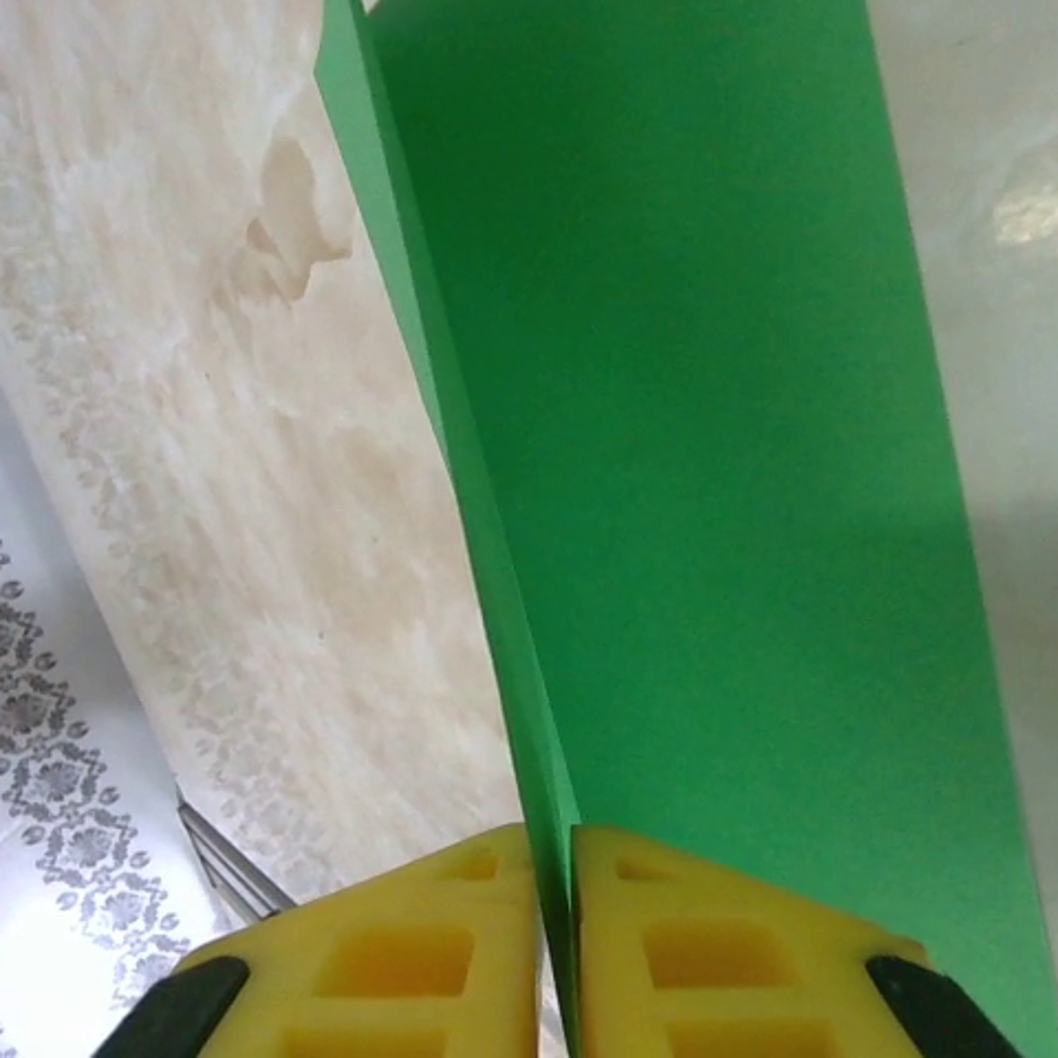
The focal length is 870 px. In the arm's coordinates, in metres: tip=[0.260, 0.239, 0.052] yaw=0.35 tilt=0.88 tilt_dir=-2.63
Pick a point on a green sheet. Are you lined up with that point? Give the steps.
Green sheet: pixel (633, 208)
Going straight down, the gripper lands at: (775, 707)
Gap right in the image ≈ -0.030 m
Gap up in the image ≈ 0.058 m
Image right, in the arm's axes = (cos(yaw), sin(yaw)) = (cos(0.35), sin(0.35)) = (0.939, 0.343)
Image up, in the arm's axes = (-sin(yaw), cos(yaw)) = (-0.343, 0.939)
Move = gap right · image right + gap up · image up = -0.030 · (0.939, 0.343) + 0.058 · (-0.343, 0.939) = (-0.048, 0.044) m
New position = tip + move = (0.260, 0.239) + (-0.048, 0.044) = (0.212, 0.283) m
Length of the move = √((-0.048)² + 0.044²) = 0.065 m
Lined up (within 0.02 m)? 0.065 ≥ 0.02, so no
